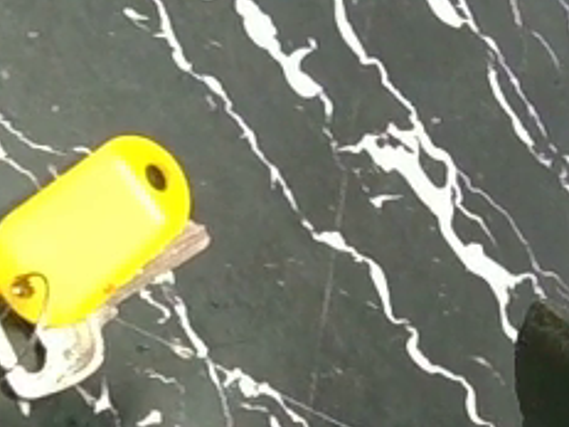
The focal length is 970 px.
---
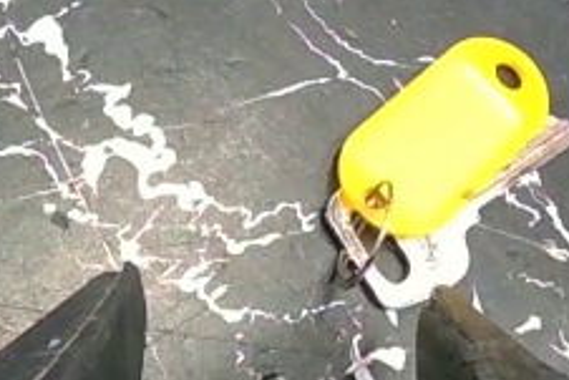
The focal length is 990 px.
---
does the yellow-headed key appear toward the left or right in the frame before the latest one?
Left.

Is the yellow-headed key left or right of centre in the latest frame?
Right.

